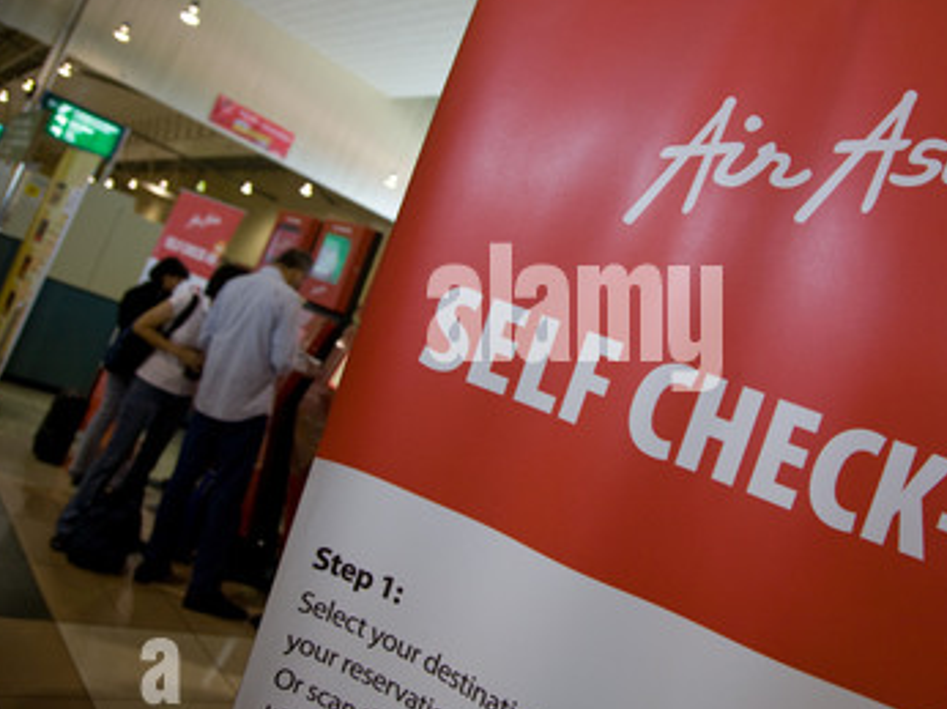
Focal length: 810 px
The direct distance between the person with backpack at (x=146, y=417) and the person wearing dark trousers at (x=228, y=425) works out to 1.8 ft.
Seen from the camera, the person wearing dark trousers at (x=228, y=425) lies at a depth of 11.4 ft.
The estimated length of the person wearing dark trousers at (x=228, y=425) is 5.2 ft.
